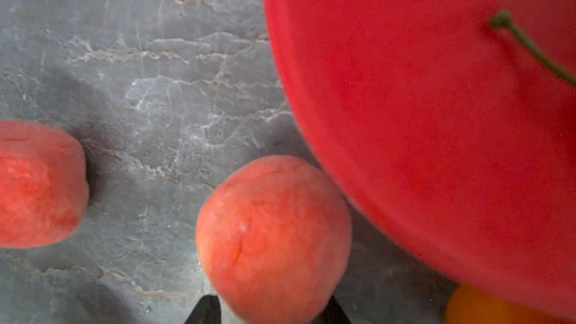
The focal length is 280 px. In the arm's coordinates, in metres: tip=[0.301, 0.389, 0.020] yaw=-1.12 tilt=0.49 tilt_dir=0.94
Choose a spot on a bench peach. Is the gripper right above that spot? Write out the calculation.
Bench peach: pixel (272, 238)
Where the gripper would land: (267, 294)
Offset right in the image ~ 0.010 m
Offset up in the image ~ 0.034 m
Image right, in the arm's axes = (cos(yaw), sin(yaw)) = (cos(-1.12), sin(-1.12)) = (0.436, -0.900)
Image up, in the arm's axes = (-sin(yaw), cos(yaw)) = (0.900, 0.436)
Move = offset right * image right + offset up * image up = 0.010 * (0.436, -0.900) + 0.034 * (0.900, 0.436) = (0.035, 0.006) m
Target = tip + move = (0.301, 0.389) + (0.035, 0.006) = (0.336, 0.395) m
Distance to move = sqrt(0.035**2 + 0.006**2) = 0.036 m
Lined up (within 0.02 m)? 0.036 >= 0.02, so no
